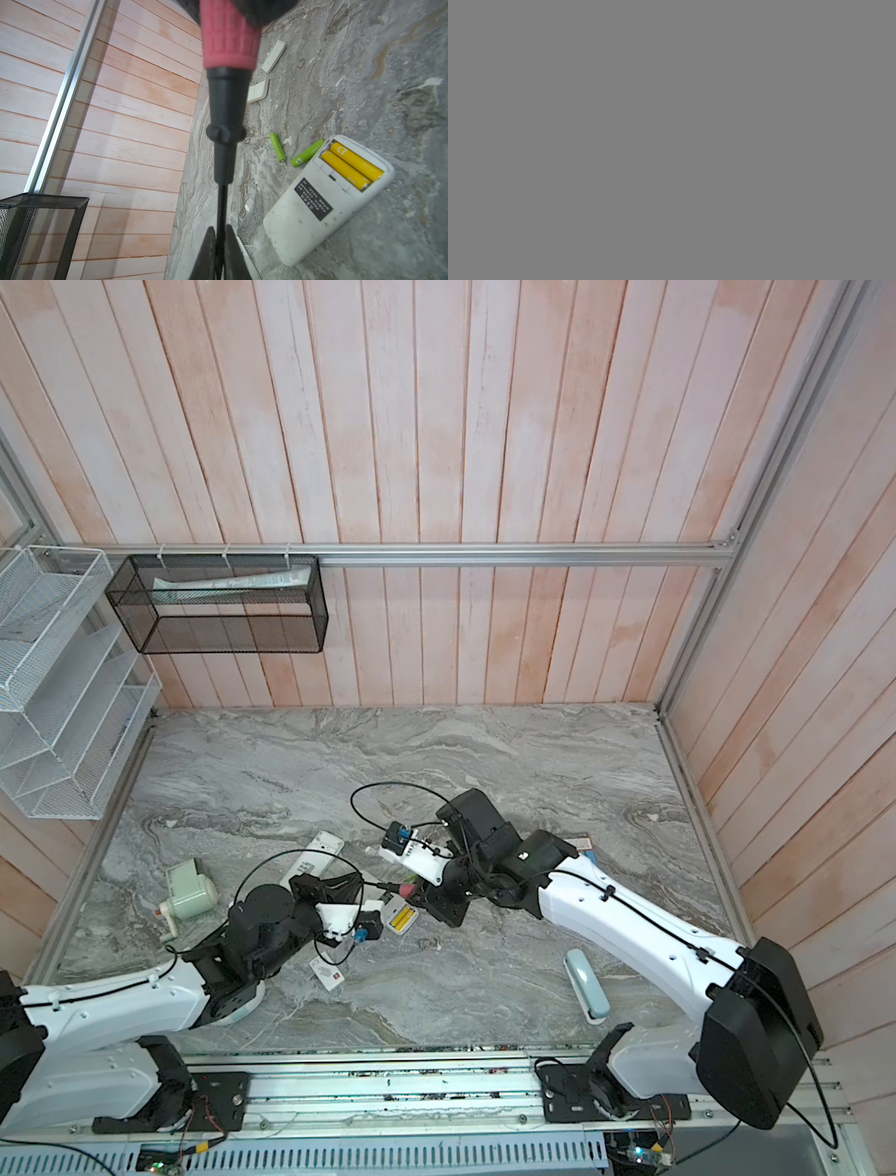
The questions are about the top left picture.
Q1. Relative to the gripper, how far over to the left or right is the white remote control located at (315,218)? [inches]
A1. Right by 3.6 in

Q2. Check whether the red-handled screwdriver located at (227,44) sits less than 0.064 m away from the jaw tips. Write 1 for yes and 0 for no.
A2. 0

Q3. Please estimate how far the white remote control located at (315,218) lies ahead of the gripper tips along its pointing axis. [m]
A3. About 0.040 m

